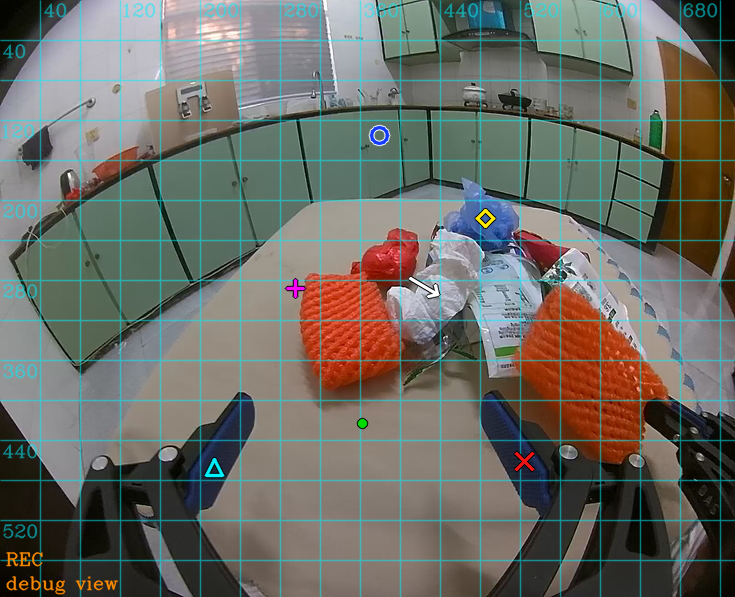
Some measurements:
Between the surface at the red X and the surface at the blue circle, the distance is 2108 mm.
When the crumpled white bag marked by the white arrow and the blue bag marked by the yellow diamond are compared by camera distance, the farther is the blue bag.
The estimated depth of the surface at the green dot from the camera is 179 mm.
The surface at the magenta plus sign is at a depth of 312 mm.
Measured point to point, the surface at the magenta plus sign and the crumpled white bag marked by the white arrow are 176 mm apart.
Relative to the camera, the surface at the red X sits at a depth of 69 mm.
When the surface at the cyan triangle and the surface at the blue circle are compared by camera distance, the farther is the surface at the blue circle.
